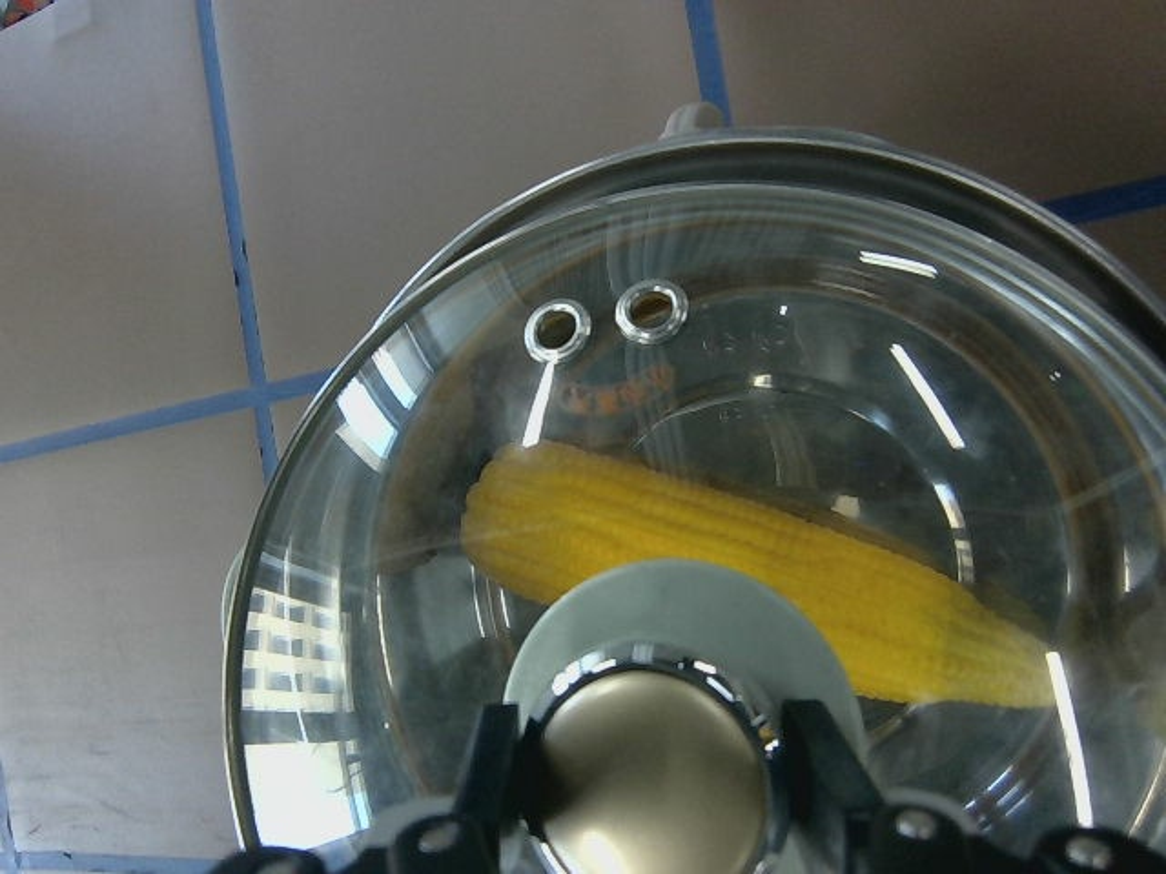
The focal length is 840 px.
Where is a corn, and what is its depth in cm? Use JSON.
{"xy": [729, 548], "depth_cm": 23.5}
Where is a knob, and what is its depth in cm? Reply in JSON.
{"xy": [647, 774], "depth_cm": 13.2}
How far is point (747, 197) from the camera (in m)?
0.20
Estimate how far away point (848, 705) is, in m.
0.16
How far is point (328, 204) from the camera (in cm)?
39.8
